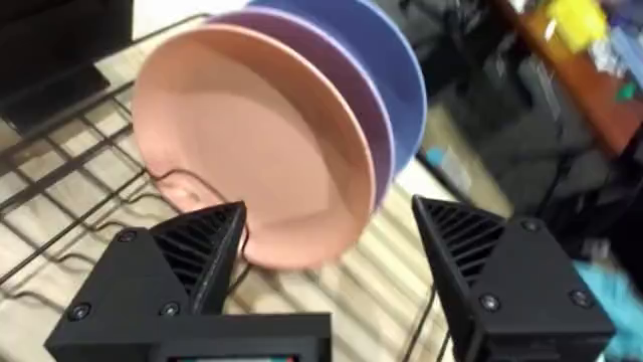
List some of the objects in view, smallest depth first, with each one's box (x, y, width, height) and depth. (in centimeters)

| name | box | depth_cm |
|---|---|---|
| purple plate | [209, 6, 186, 202] | 20.4 |
| blue plate | [250, 0, 177, 173] | 24.3 |
| pink plate | [133, 24, 242, 244] | 24.9 |
| black wire dish rack | [0, 14, 452, 348] | 26.2 |
| brown wooden desk | [495, 0, 148, 157] | 100.8 |
| yellow object | [547, 0, 61, 52] | 108.1 |

